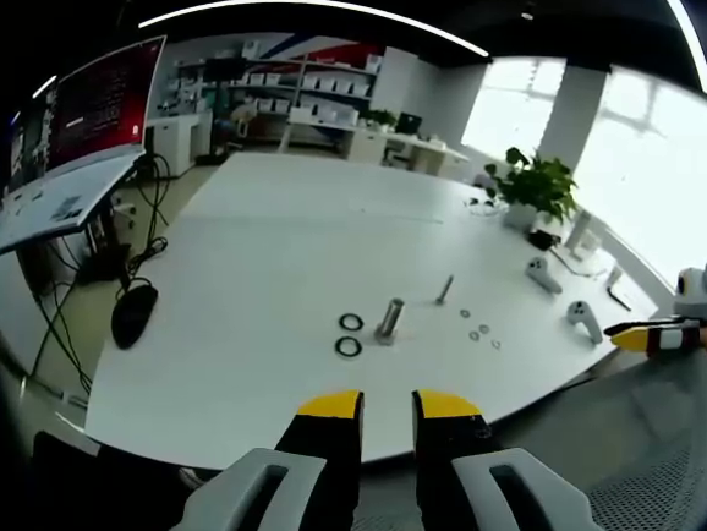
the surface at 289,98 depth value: 4.68m
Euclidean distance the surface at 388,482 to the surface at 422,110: 6.65m
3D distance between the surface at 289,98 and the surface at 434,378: 5.97m
